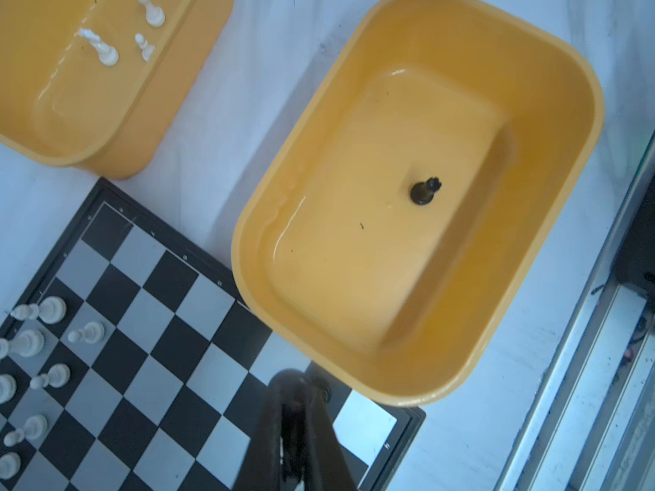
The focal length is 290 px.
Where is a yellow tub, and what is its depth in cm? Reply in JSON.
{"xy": [455, 96], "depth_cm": 24.7}
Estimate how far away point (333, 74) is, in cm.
19.3
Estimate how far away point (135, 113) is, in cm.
21.7
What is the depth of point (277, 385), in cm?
9.8
